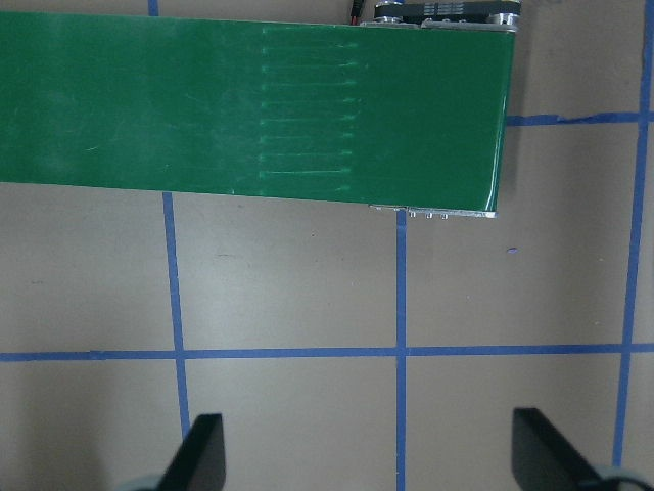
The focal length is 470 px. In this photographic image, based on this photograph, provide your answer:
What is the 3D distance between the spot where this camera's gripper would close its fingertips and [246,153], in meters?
0.308

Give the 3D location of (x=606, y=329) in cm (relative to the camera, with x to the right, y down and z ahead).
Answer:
(29.5, 9.5, 50.9)

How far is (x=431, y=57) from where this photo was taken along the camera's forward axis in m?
0.402

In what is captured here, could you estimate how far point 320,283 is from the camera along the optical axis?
1.679 ft

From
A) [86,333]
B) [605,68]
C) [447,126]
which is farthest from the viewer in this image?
[86,333]

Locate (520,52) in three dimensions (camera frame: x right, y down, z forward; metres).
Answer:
(0.185, -0.187, 0.466)

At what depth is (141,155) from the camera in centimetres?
42.6

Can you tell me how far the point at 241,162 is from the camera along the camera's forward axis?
42.2 cm

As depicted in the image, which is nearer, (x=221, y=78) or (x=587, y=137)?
(x=221, y=78)

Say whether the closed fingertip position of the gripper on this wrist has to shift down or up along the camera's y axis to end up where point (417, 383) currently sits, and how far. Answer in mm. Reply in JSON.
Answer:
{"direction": "down", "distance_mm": 97}

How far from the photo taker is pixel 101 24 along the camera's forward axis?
414mm

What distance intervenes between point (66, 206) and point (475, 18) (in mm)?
448

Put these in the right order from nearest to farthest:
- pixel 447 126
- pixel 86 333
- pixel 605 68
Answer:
pixel 447 126, pixel 605 68, pixel 86 333

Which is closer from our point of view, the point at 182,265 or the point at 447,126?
the point at 447,126

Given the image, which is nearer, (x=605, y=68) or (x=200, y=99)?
(x=200, y=99)

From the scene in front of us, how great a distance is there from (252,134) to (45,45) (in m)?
0.202

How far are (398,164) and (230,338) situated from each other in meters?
0.269

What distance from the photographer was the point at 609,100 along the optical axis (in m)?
0.470

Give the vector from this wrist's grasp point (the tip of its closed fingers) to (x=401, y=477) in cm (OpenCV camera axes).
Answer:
(6.8, 21.2, 38.7)

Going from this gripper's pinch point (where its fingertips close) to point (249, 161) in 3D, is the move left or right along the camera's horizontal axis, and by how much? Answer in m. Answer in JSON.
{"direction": "left", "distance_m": 0.085}

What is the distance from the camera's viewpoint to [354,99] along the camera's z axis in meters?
0.411

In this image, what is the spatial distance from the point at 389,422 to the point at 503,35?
0.412 metres

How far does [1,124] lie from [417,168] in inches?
14.94

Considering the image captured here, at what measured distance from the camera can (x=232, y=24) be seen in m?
0.406

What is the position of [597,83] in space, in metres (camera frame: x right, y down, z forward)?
(0.263, -0.158, 0.468)

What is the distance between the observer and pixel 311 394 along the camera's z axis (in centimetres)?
53.4

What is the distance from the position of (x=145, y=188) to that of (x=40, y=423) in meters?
0.339
